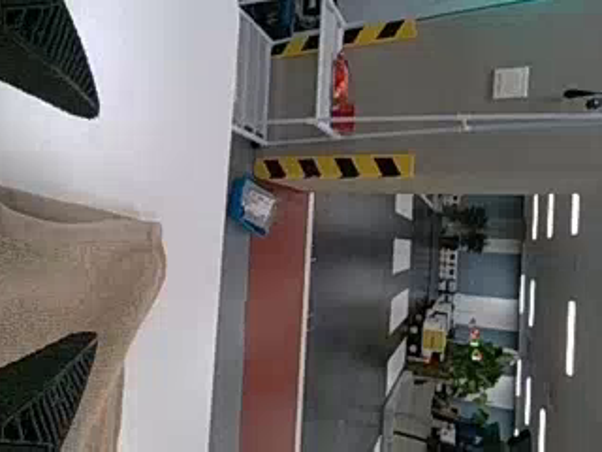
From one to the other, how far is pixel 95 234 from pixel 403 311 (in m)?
7.717

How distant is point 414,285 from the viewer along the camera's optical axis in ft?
28.708

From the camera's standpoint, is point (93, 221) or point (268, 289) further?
point (268, 289)

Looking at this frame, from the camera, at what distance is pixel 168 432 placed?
36.1 centimetres

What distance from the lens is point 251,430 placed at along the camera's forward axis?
2289 millimetres

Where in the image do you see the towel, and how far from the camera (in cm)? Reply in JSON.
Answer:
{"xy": [23, 290], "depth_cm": 21.8}

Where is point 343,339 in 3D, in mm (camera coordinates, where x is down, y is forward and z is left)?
(1085, 3942, -392)

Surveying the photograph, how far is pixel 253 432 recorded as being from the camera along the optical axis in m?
2.308

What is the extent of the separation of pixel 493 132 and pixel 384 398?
5323mm

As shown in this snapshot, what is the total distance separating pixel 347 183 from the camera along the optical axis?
218.8cm

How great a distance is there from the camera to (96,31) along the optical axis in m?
0.272

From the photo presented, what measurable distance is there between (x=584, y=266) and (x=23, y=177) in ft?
26.215

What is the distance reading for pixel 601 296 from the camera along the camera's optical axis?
5.882m

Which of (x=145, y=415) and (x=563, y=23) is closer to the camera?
(x=145, y=415)

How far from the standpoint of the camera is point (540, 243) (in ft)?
34.442

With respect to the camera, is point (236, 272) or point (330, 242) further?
point (330, 242)

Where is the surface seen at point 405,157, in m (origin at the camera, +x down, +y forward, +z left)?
(-0.304, 1.852, -0.456)

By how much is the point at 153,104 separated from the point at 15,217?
0.164 m
